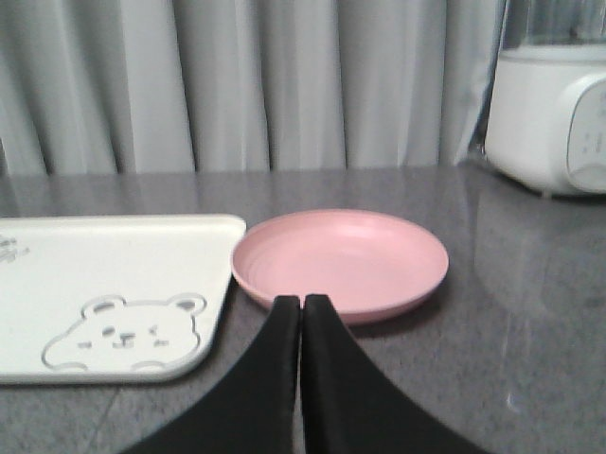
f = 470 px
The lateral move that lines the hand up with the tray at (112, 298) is 16 centimetres left.
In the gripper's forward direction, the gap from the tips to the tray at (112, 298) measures 26 centimetres.
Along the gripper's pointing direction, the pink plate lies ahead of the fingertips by 30 centimetres.
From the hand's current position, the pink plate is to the right.
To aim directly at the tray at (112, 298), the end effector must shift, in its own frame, down.
